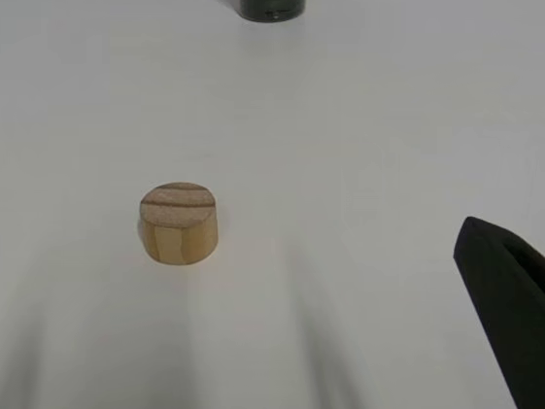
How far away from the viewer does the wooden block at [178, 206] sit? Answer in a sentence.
The estimated depth of the wooden block at [178, 206] from the camera is 25.8 cm.
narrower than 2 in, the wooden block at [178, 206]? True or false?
True.
